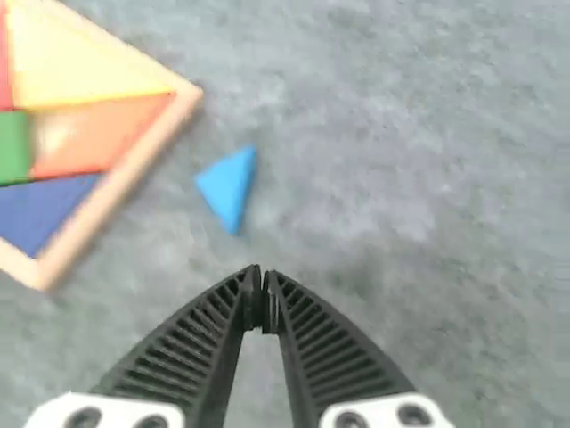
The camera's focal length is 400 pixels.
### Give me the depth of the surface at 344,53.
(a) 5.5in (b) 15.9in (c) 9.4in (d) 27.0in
c

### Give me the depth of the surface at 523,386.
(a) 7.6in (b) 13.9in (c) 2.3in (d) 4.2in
a

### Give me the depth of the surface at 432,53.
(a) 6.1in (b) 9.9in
b

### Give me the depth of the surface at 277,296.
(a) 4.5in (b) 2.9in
a

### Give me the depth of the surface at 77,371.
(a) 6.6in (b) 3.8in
a

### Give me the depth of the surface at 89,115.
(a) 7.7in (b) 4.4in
a

